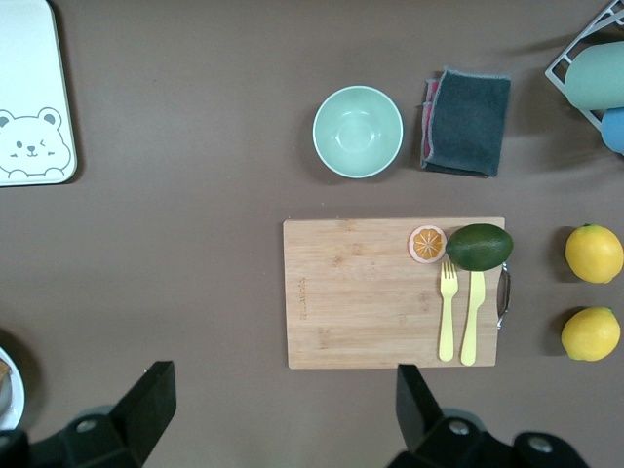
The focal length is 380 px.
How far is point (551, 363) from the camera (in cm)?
60.5
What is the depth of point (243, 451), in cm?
64.4
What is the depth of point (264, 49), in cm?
53.9
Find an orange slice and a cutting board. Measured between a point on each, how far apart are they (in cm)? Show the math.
Orange slice: at (427, 239), depth: about 55.8 cm
Cutting board: at (365, 304), depth: about 58.2 cm
Offset across the image: about 13.5 cm
Depth offset = 58.2 - 55.8 = 2.4 cm
Distance = sqrt(offset across the image^2 + depth offset^2) = sqrt(13.5^2 + 2.4^2) = 13.7 cm
